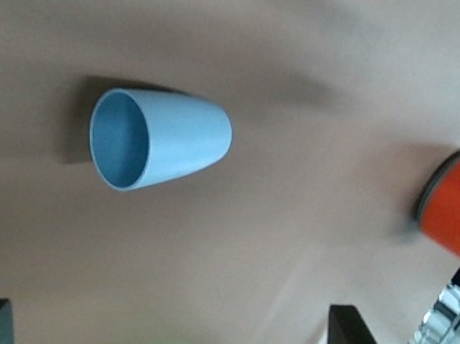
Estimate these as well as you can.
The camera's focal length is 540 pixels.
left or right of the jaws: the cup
Left
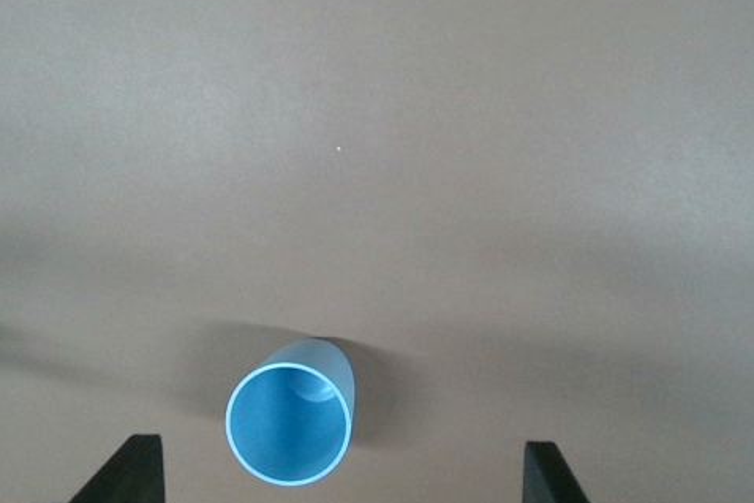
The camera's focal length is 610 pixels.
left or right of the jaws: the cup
Left
